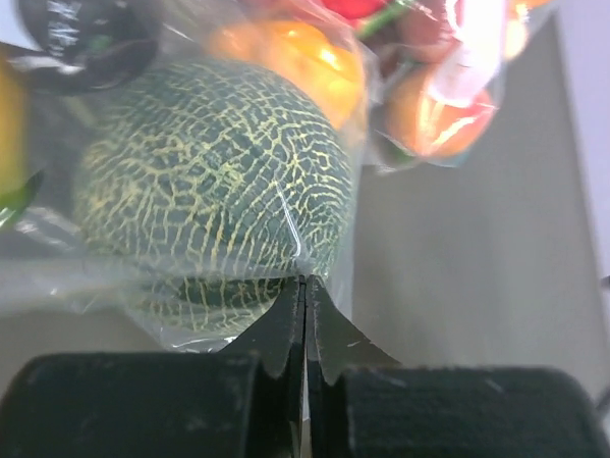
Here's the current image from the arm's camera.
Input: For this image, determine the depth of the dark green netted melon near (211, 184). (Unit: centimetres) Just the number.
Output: 13.2
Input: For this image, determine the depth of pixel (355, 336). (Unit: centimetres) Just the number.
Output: 9.0
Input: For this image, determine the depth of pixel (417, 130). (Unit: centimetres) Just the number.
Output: 29.8
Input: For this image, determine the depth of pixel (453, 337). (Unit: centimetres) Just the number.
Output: 37.0
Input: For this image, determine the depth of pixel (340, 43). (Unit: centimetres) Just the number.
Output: 22.3
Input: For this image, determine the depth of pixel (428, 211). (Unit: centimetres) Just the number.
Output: 36.1
